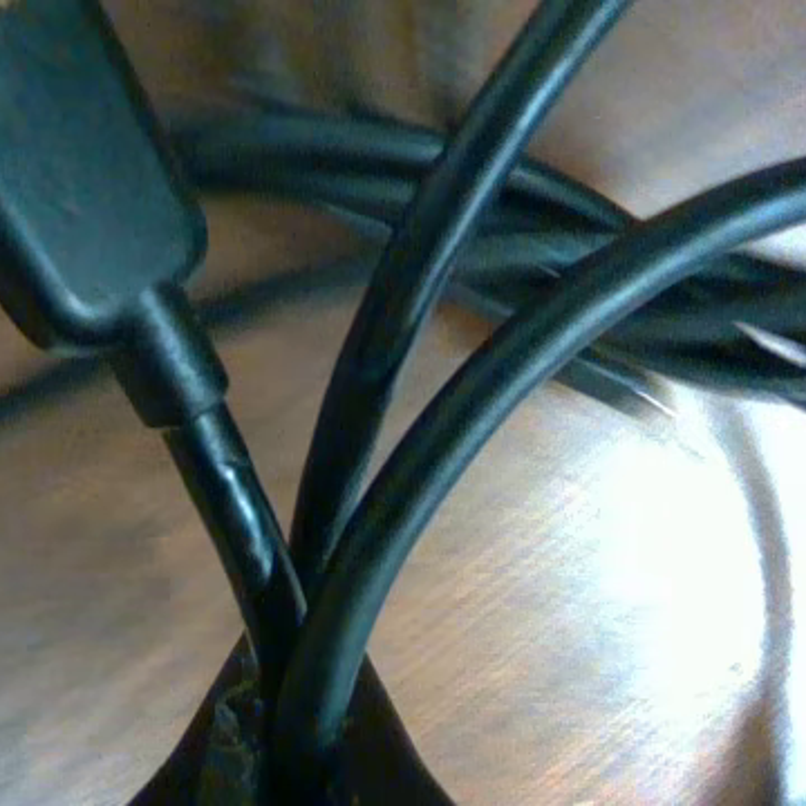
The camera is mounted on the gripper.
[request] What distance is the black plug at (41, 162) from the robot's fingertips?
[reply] 67 mm
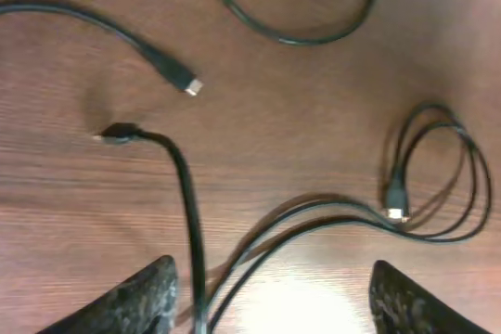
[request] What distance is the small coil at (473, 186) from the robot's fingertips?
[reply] 378 mm
